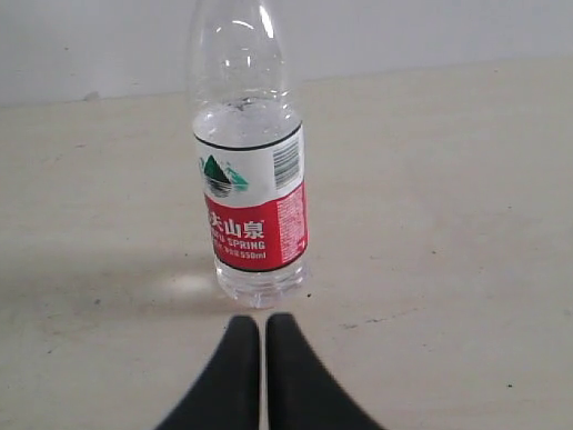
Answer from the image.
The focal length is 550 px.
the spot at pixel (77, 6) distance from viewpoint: 60 centimetres
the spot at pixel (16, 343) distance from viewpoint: 36 centimetres
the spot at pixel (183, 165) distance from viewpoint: 53 centimetres
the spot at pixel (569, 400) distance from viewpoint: 30 centimetres
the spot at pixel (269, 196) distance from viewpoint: 31 centimetres
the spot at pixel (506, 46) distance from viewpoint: 65 centimetres
